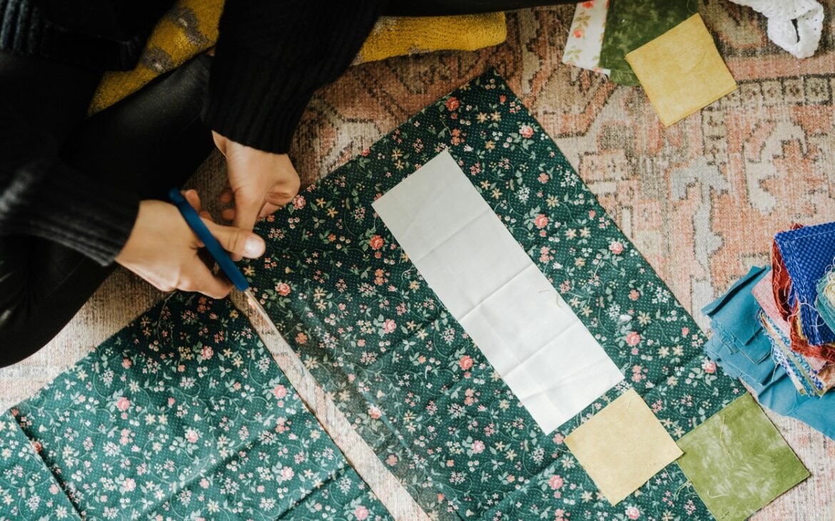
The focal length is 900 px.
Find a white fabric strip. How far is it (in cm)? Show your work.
Pixel: (496, 292)
Edge pixels: (408, 177), (586, 405)
Size in the image = sqrt((586 - 408)^2 + (405 - 177)^2) = 289 px
Physical size: about 33.9 cm
Distance from the camera = focal length * physical size / size in the image = 900 * 33.9 / 289 = 105.6 cm
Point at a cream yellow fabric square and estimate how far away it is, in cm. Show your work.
Pixel: (622, 447)
Edge pixels: (589, 475), (657, 418)
Size in the image = sqrt((657 - 589)^2 + (475 - 418)^2) = 89 px
Physical size: about 10.3 cm
Distance from the camera = focal length * physical size / size in the image = 900 * 10.3 / 89 = 104.2 cm
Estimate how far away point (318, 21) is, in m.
0.853
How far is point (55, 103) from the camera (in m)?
0.956
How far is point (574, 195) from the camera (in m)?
1.066
